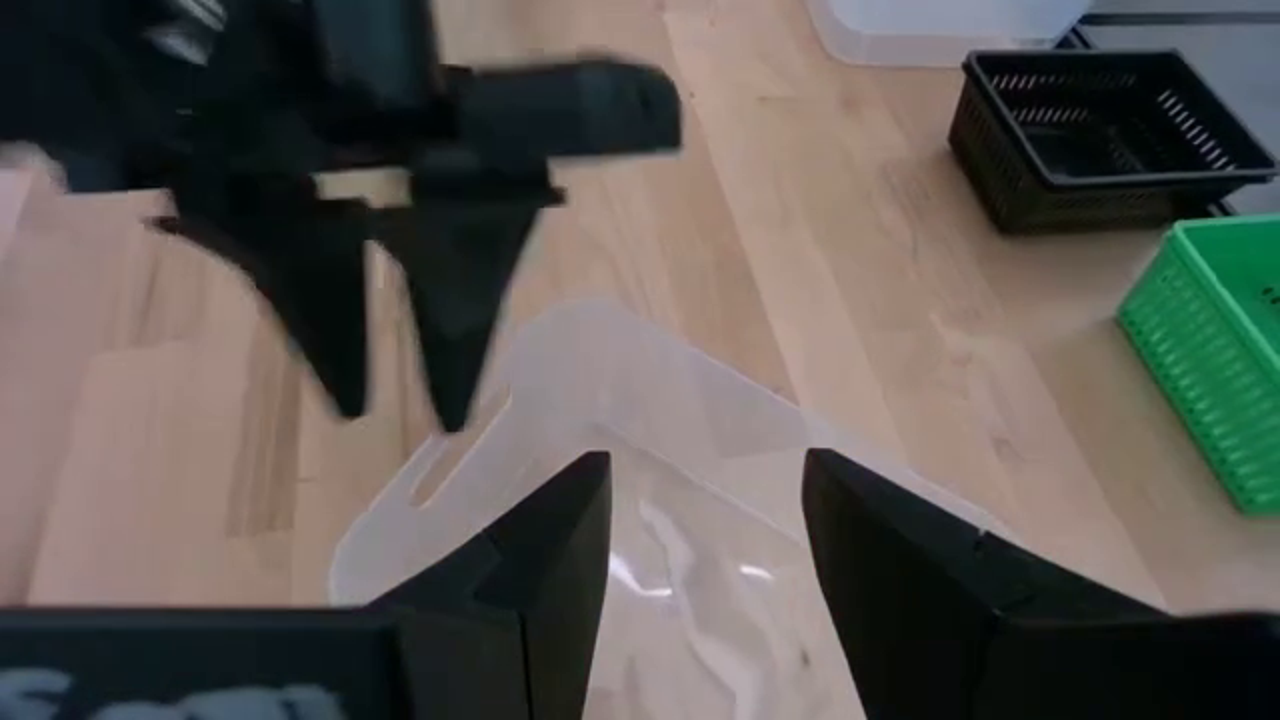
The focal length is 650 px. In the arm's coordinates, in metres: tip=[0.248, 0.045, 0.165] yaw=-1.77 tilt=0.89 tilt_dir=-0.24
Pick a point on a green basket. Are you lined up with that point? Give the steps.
Green basket: at (1203, 303)
Going straight down, the gripper lands at: (647, 631)
Gap right in the picture: about 0.267 m
Gap up in the picture: about 0.146 m
Picture right, in the arm's axes = (cos(yaw), sin(yaw)) = (cos(-1.77), sin(-1.77)) = (-0.198, -0.980)
Picture up, in the arm's axes = (-sin(yaw), cos(yaw)) = (0.980, -0.198)
Move = gap right * picture right + gap up * picture up = 0.267 * (-0.198, -0.980) + 0.146 * (0.980, -0.198) = (0.090, -0.291) m
Target = tip + move = (0.248, 0.045) + (0.090, -0.291) = (0.338, -0.246) m
Distance to move = sqrt(0.090^2 + (-0.291)^2) = 0.305 m
Lined up (within 0.02 m)? 0.305 >= 0.02, so no
